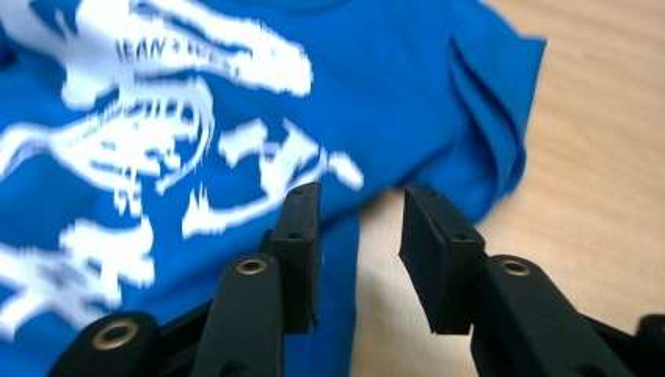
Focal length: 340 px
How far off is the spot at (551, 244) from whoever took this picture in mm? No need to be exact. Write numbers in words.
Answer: One hundred thirty-eight millimetres
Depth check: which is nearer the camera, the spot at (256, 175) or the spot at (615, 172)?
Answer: The spot at (256, 175)
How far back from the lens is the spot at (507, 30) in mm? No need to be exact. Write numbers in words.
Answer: One hundred ninety-six millimetres
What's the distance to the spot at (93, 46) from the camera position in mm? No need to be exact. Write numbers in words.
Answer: One hundred sixty-two millimetres
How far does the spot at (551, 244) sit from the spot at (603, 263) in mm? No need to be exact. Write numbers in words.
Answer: Twenty millimetres
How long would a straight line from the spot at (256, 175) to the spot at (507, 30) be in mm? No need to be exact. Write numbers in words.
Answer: One hundred sixty-eight millimetres
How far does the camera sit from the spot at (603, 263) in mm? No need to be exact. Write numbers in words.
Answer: One hundred thirty-five millimetres
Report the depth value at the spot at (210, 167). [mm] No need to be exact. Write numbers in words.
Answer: One hundred thirty-eight millimetres
